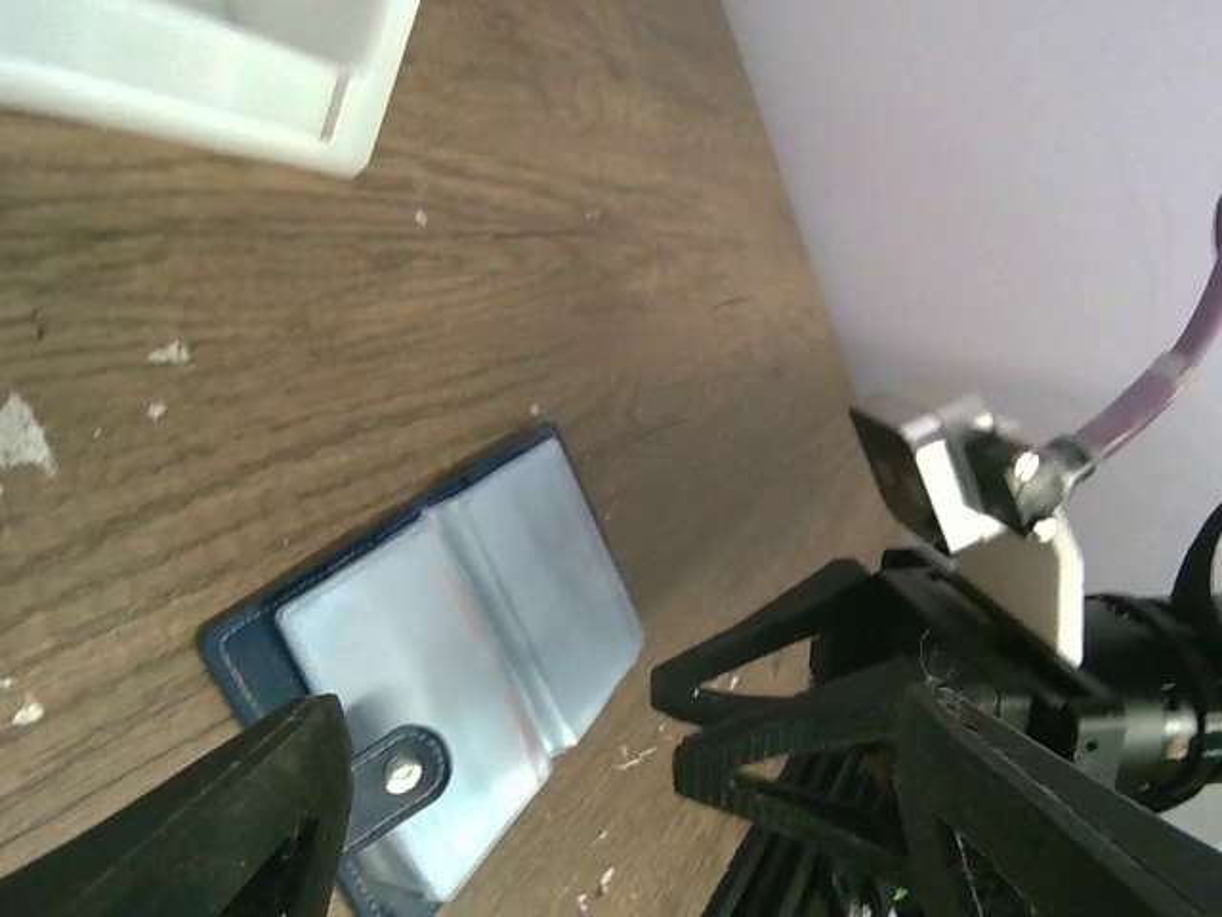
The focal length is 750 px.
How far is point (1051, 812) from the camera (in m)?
0.063
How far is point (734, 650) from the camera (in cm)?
23.2
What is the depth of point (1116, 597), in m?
0.230
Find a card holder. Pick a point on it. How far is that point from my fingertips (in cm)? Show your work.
Where the fingertips would meet: pixel (623, 737), depth ≈ 9.5 cm
Card holder: pixel (468, 629), depth ≈ 23.6 cm
Ahead = object depth - fingertip depth = 23.6 - 9.5 = 14.1 cm
Right of the fingertips ≈ -4.8 cm
Down from the fingertips ≈ 1.7 cm
Distance = sqrt(ahead^2 + right^2 + down^2) = sqrt(14.1^2 + (-4.8)^2 + 1.7^2) = 15.0 cm
